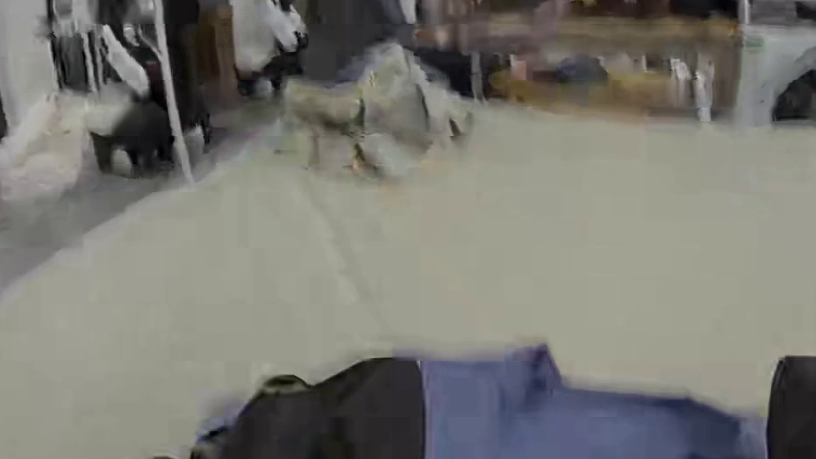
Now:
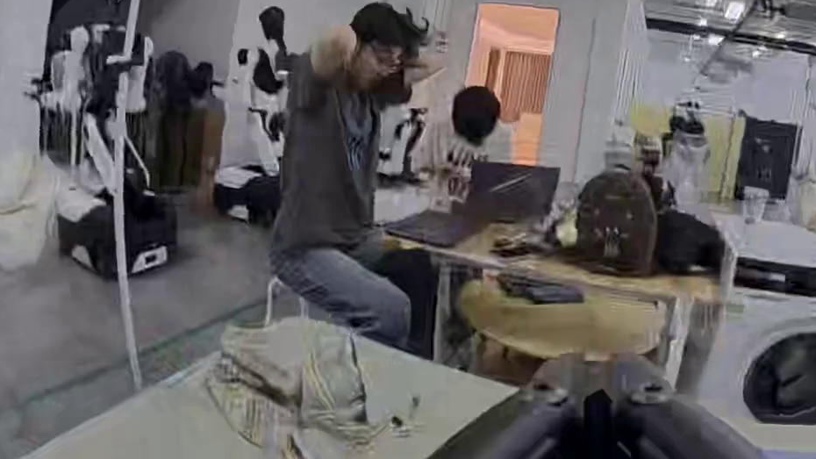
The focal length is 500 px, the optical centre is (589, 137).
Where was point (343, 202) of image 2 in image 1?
[370, 21]
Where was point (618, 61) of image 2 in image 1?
out of view
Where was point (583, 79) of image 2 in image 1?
out of view
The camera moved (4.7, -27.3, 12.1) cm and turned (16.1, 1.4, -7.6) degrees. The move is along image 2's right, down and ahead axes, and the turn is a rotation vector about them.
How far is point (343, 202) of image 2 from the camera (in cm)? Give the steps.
Match in image 1: (370, 21)
Lens distortion: too large to triangulate
Estimated depth ≈ 141.7 cm
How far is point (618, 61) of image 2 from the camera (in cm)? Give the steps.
Match in image 1: out of view, so can't triangulate
Estimated depth ≈ 623.1 cm
